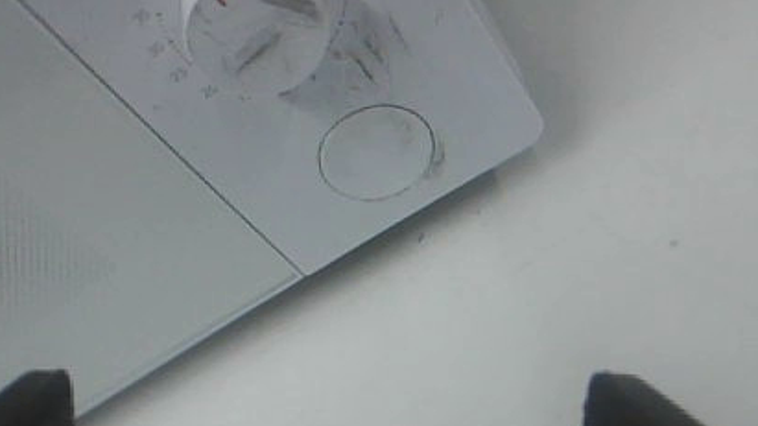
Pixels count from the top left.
Width across the small round button @ [377, 150], please. Roughly is fine.
35 mm
Is it the knob @ [259, 28] or the small round button @ [377, 150] that's farther from the camera?
the small round button
